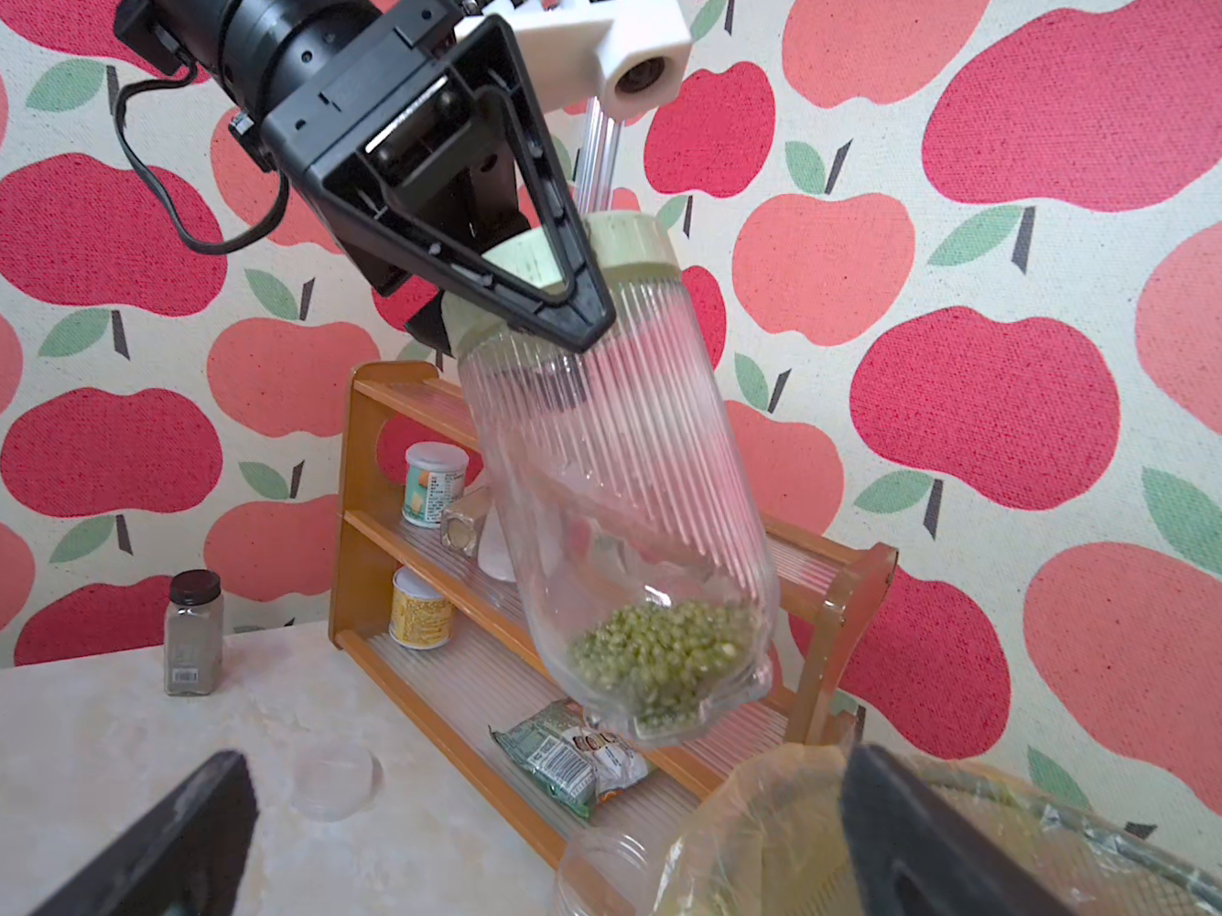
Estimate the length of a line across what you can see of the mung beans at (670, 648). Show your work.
True size ≈ 3.2 cm
Opposite edges: (629, 605), (709, 689)
Size in pixels = √((709 - 629)² + (689 - 605)²) = 116 px
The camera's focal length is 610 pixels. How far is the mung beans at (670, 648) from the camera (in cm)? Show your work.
Distance from the camera = focal length × true size / size in pixels = 610 × 3.2 / 116 = 16.8 cm
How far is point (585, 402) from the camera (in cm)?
16.3
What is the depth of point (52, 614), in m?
0.648
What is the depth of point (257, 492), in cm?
72.5
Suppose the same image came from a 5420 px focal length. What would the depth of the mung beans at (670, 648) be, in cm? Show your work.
Distance from the camera = focal length × true size / size in pixels = 5420 × 3.2 / 116 = 149.5 cm
